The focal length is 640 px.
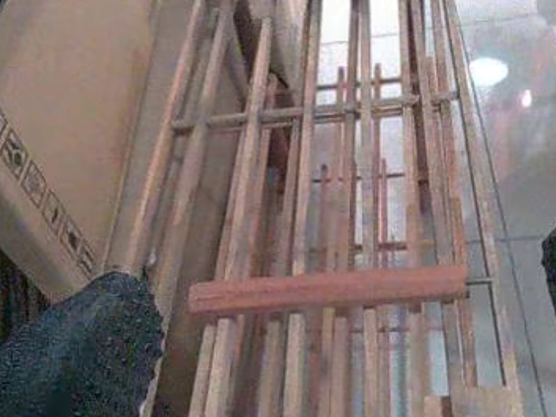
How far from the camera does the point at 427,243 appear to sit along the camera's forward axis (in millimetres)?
426

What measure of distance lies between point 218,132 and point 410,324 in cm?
23.6

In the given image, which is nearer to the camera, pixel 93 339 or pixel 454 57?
pixel 93 339

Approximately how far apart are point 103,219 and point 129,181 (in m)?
0.063

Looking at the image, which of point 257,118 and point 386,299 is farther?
point 257,118

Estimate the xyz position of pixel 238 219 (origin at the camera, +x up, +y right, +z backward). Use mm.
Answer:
(-8, -27, -439)

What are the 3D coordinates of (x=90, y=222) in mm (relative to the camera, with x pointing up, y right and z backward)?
(-11, -144, -498)

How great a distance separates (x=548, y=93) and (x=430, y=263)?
791 mm

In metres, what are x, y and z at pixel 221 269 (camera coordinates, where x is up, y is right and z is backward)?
(-0.042, -0.039, -0.436)

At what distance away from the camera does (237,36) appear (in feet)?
2.060

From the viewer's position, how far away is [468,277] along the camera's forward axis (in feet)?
1.204

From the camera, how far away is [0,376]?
2.84 inches

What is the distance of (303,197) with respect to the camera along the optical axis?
447 mm

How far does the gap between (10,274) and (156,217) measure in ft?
0.413

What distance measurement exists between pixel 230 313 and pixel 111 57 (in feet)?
0.981

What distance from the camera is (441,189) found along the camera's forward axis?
429 mm

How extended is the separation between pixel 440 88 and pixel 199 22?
24.2 centimetres

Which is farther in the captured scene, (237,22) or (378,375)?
(237,22)

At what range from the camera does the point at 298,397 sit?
1.175 ft

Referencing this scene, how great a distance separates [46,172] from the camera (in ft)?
1.441

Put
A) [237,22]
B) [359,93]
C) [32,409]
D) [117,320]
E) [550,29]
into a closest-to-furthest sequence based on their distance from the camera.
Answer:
[32,409]
[117,320]
[359,93]
[237,22]
[550,29]

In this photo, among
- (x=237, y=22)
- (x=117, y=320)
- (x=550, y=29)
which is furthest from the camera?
(x=550, y=29)

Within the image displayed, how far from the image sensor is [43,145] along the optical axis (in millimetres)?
438
